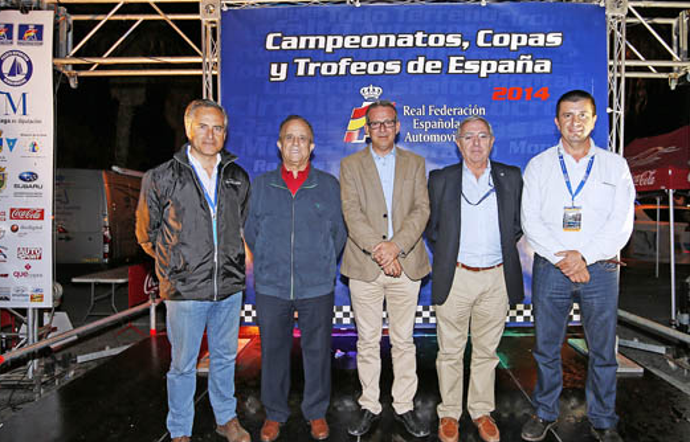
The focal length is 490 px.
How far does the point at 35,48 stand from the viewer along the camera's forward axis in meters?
4.84

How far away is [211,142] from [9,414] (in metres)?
3.24

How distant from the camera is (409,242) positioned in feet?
10.2

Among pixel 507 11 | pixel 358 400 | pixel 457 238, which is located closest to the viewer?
pixel 457 238

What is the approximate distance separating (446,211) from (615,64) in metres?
2.75

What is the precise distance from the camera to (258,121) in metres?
4.95

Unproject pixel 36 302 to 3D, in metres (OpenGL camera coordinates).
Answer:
(-2.95, -0.78, -4.90)

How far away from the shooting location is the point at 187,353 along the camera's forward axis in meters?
3.02

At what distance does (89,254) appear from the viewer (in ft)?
35.2

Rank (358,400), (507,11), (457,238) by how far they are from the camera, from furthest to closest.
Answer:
(507,11)
(358,400)
(457,238)

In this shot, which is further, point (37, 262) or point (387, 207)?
point (37, 262)

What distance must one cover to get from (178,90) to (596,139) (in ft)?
42.5

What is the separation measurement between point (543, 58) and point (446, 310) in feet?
9.75

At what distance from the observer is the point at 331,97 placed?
16.0ft

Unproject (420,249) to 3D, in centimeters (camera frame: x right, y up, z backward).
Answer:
(51, -19, -325)

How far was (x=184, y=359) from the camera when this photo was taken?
3005 millimetres

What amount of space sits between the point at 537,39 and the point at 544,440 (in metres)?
3.62

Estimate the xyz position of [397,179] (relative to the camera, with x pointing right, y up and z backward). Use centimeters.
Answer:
(35, 27, -320)

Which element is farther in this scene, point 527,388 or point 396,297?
point 527,388

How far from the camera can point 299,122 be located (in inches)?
125

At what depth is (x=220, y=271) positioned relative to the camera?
9.98 feet

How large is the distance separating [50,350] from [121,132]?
10.7 metres

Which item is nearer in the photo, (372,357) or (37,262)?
(372,357)
